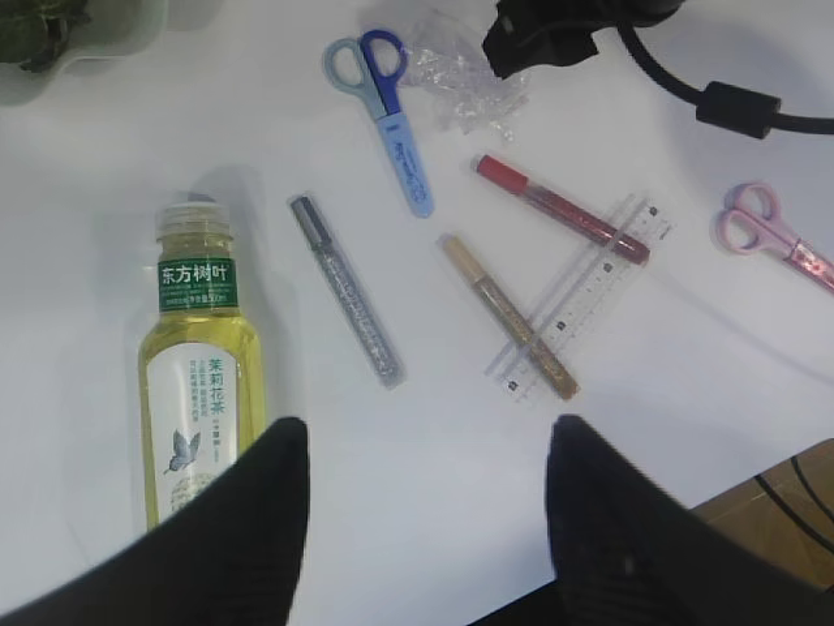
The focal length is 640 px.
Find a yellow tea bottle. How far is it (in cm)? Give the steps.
Location: (197, 378)
Edge pixels: (139, 365), (262, 359)
Span in pixels = sqrt((262 - 139)^2 + (365 - 359)^2) = 123 px
Actual span ≈ 6.4 cm
Distance = focal length * actual span / span in pixels = 640 * 6.4 / 123 = 33.3 cm
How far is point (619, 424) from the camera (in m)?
0.427
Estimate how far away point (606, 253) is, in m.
0.427
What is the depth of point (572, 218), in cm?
41.8
